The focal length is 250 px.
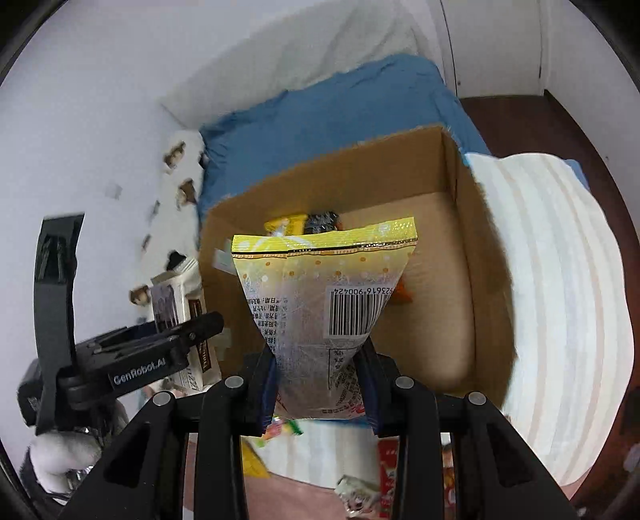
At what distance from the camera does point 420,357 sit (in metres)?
0.24

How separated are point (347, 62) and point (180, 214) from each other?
1.17 m

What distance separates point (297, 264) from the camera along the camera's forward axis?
0.10 m

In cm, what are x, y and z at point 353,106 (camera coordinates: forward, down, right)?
(87.0, -69.8, 14.6)

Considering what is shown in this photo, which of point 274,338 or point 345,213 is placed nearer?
point 274,338

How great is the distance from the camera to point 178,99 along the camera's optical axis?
1.08m

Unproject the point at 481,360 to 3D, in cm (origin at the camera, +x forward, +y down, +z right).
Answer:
(18.8, 8.6, 15.6)

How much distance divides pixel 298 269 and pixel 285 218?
0.25 metres

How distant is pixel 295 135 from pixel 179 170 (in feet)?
2.12

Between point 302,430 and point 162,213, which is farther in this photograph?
point 162,213

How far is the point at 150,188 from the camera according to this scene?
1.06m

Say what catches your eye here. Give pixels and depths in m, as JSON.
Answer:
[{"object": "yellow pouch", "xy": [320, 304], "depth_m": 0.095}]

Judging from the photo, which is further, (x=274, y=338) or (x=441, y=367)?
(x=441, y=367)

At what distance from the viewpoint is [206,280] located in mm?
324

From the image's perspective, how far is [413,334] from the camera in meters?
0.25

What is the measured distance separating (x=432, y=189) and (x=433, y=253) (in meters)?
0.07

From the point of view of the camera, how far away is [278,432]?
11.70 inches

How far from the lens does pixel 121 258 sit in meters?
0.89
